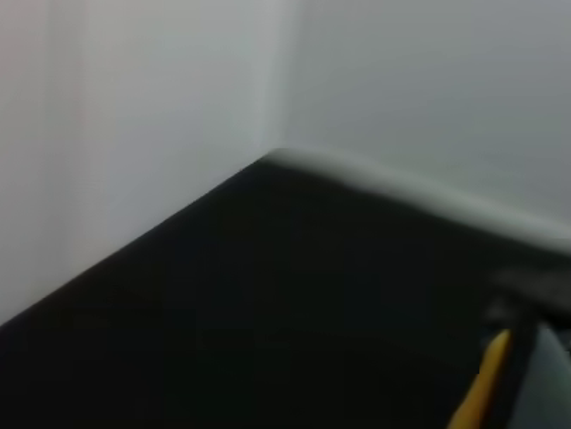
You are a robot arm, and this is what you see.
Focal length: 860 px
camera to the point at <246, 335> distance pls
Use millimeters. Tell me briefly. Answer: The range from the camera to the point at <246, 335> is 602 mm.
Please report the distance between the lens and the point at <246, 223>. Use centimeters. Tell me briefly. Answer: Seen from the camera, the point at <246, 223> lies at a depth of 77.1 cm.
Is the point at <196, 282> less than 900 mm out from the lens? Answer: yes
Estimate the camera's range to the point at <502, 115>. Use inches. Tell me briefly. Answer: From the viewpoint of this photo, the point at <502, 115> is 32.2 in away.
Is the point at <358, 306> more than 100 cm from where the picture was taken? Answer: no
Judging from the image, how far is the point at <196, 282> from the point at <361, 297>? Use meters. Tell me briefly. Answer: As the crow flies, the point at <196, 282> to the point at <361, 297> is 0.129 m.
